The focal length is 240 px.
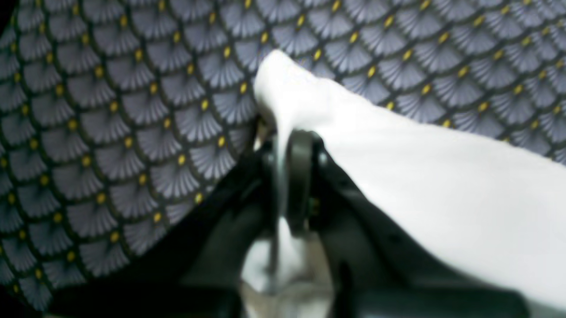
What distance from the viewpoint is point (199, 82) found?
0.164 meters

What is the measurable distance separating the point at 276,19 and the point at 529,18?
0.183 meters

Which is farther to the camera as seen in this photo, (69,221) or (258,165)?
(69,221)

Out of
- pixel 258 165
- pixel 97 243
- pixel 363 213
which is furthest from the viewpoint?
pixel 97 243

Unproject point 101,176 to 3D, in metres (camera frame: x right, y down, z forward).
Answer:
(-0.123, 0.010, 0.157)

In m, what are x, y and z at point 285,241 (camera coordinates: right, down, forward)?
(-0.001, 0.040, 0.119)

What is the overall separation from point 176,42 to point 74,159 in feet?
0.343

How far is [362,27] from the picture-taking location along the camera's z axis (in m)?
0.169

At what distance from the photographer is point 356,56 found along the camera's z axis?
166 millimetres

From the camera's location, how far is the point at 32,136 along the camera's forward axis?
0.160 metres

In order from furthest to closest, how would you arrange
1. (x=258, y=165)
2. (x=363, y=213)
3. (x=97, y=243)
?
1. (x=97, y=243)
2. (x=258, y=165)
3. (x=363, y=213)

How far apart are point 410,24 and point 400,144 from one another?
0.292ft

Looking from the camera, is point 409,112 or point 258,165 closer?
point 258,165

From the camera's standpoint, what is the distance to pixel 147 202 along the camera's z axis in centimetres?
15.6

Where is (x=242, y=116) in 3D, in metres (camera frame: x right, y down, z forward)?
(-0.031, -0.030, 0.163)

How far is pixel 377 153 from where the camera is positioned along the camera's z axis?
152 mm

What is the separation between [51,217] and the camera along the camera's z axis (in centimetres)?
15.4

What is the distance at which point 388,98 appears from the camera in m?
0.163

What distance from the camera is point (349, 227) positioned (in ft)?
0.239

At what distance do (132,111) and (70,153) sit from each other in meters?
0.049

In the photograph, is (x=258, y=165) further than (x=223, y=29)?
No

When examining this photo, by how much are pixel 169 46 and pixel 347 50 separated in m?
0.125

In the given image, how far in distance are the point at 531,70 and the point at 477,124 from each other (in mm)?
57
